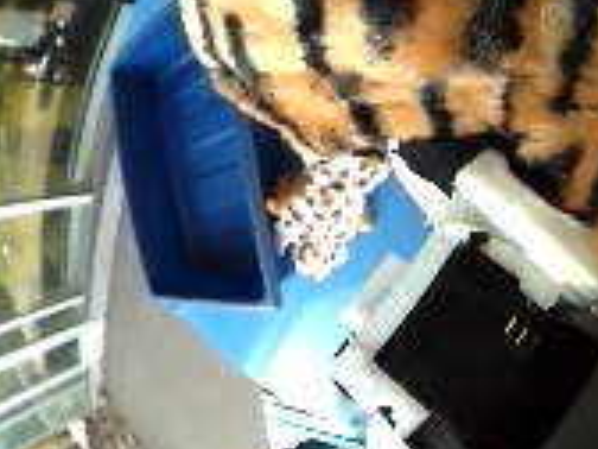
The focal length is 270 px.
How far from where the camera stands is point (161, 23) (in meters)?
0.289

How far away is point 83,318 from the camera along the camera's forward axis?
79.81 inches

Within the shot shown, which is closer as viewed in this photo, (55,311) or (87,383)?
(55,311)

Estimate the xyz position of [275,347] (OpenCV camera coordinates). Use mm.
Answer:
(-35, 194, 401)

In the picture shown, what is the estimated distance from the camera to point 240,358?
441mm

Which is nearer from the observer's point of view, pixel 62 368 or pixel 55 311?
pixel 55 311

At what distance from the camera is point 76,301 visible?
1878mm

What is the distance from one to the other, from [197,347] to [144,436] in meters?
2.496

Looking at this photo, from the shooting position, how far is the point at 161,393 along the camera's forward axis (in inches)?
78.58

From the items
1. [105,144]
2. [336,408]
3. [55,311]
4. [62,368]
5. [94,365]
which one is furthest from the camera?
[94,365]

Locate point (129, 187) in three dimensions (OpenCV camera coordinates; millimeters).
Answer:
(-247, -61, 357)

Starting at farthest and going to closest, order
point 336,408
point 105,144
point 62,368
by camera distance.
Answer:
point 62,368, point 105,144, point 336,408

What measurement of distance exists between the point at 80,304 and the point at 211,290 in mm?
2632

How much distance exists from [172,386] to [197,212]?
2.196 metres

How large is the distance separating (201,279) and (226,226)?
9.3 centimetres

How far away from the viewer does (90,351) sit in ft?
7.506

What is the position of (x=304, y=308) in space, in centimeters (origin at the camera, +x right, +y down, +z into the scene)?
(0.9, 11.7, 36.8)

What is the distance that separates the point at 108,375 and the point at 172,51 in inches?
149.73

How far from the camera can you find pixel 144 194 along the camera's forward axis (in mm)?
377

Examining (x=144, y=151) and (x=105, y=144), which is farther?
(x=105, y=144)

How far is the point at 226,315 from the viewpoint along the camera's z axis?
1.438ft

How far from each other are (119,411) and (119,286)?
2403 mm

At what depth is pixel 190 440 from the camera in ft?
6.376
